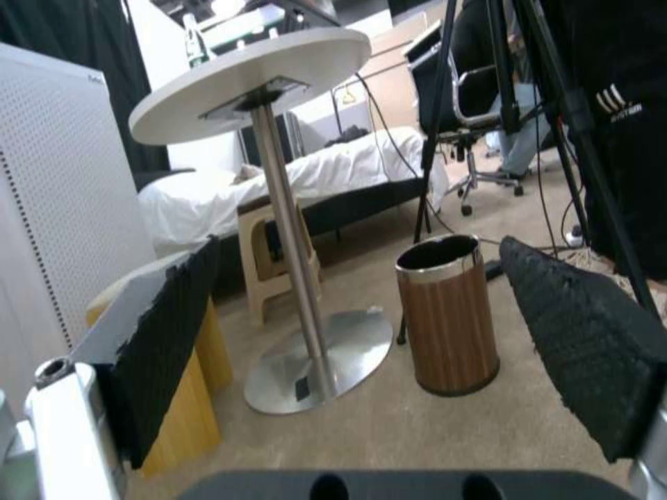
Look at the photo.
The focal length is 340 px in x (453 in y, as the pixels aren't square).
Can you tell me whether the surface at 554,446 or the surface at 398,187 is closer to the camera?
The surface at 554,446, it seems.
depth of the surface at 324,70
Report lengths in m.
Around 1.08 m.
The surface at 92,32 is how far from the camera, in m?
Maybe 2.66 m.
